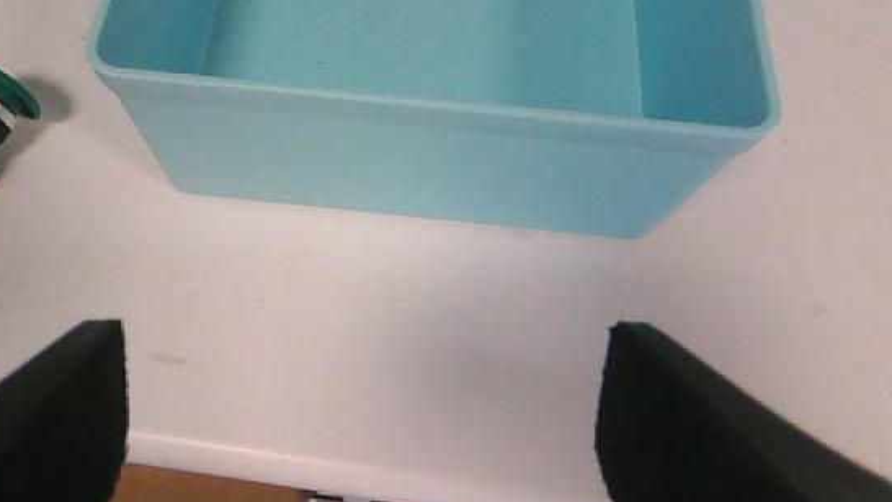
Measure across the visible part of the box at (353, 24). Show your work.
Actual span ≈ 24.0 cm
Opposite edges: (95, 24), (762, 24)
Span in pixels = 762 − 95 = 667 px
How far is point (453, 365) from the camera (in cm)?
34.9
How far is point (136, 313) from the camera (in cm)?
35.7
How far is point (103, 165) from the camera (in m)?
0.389
